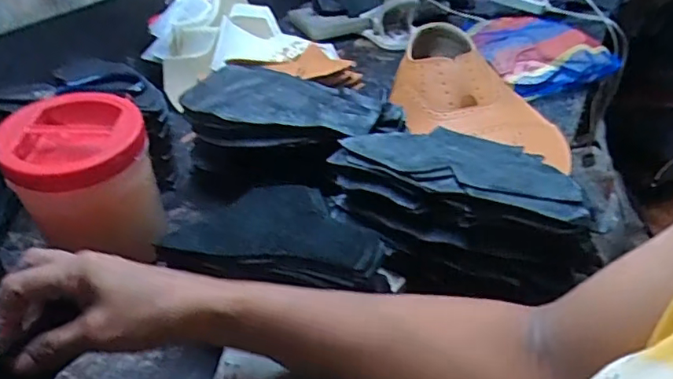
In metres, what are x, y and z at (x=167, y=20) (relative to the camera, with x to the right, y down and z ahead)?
(-0.250, -0.250, 0.800)

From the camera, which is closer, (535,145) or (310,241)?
(310,241)

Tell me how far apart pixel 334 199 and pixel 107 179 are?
20.0 cm

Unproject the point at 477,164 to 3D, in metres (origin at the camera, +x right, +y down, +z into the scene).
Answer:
(0.114, -0.020, 0.437)

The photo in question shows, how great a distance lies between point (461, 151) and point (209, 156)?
27.2 centimetres

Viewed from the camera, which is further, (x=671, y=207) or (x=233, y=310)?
(x=671, y=207)

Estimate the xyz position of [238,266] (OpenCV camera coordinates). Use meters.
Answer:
(-0.069, 0.055, 0.382)

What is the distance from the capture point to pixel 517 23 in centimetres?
85.9

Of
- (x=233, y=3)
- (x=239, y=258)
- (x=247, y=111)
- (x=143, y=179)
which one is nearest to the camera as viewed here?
(x=239, y=258)

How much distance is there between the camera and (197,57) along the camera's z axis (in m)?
0.811

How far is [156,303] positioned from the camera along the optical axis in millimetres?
321

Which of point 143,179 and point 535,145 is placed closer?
point 143,179

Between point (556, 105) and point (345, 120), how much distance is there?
348 millimetres

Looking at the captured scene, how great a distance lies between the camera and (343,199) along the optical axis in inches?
19.59

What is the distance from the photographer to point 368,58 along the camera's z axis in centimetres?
92.8

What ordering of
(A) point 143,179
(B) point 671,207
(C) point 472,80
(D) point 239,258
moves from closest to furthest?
1. (D) point 239,258
2. (A) point 143,179
3. (C) point 472,80
4. (B) point 671,207

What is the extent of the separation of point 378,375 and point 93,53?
640 millimetres

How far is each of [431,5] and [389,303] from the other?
0.777 m

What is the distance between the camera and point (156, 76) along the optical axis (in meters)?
0.823

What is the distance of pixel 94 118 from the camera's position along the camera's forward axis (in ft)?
1.633

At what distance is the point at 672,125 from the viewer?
163.7 centimetres

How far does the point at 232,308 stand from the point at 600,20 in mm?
884

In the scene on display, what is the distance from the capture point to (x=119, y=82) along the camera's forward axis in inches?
24.67
